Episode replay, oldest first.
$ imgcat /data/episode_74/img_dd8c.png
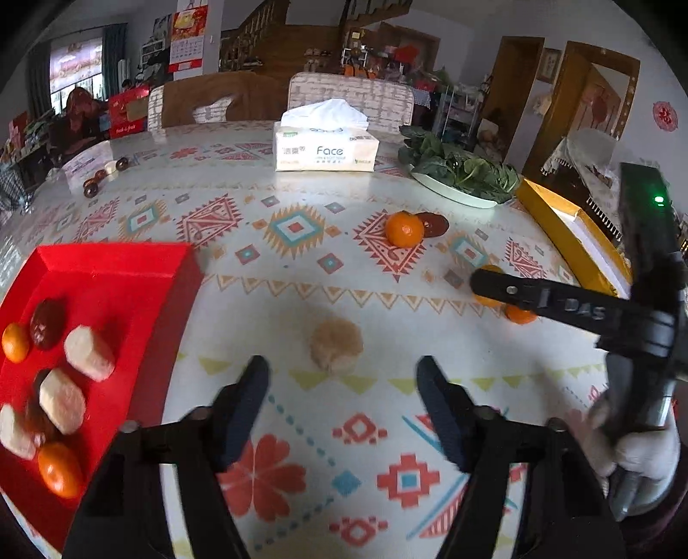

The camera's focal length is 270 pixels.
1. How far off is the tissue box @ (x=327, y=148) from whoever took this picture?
31.0 cm.
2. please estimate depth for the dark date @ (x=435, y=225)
25.4 cm.
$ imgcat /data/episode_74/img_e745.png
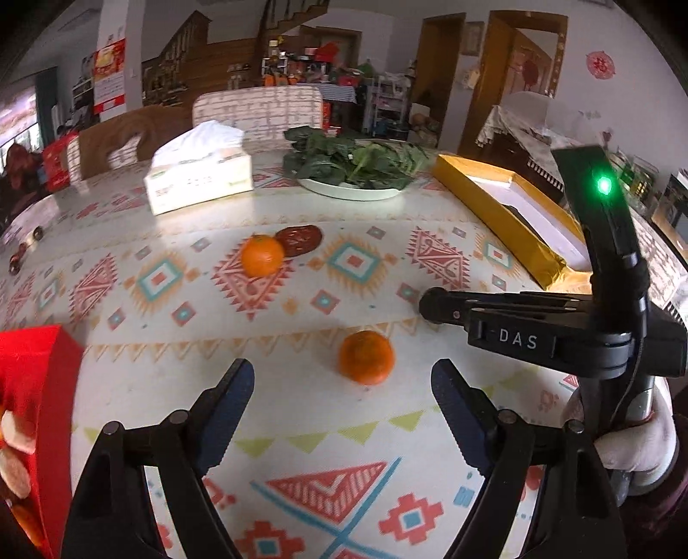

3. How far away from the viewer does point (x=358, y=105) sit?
325.5 cm.
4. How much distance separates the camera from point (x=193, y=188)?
27.3 cm.
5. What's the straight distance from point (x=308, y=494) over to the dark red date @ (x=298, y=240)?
19.3 cm.
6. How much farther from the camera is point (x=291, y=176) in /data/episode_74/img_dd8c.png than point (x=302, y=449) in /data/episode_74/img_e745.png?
19.2 cm.
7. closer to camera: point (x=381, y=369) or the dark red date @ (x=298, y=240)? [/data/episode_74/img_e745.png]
Point (x=381, y=369).
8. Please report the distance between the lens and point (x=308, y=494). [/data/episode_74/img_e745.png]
11.0 cm.
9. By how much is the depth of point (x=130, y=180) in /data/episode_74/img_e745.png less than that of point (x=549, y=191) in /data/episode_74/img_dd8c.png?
5.9 cm.
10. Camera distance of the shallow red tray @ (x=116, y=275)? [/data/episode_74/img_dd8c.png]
17.1 cm.
